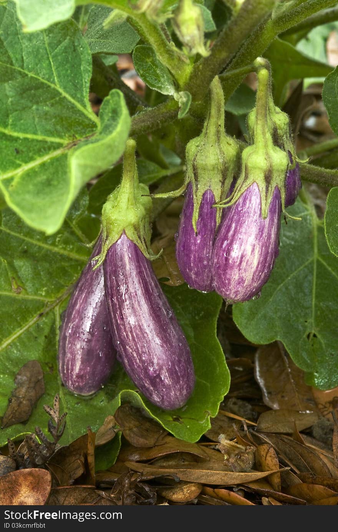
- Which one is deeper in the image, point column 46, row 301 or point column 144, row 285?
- point column 46, row 301
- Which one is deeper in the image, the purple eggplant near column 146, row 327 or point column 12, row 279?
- point column 12, row 279
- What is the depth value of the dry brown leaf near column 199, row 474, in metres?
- 0.464m
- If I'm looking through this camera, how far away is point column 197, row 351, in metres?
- 0.495m
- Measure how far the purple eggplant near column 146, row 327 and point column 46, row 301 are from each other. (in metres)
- 0.094m
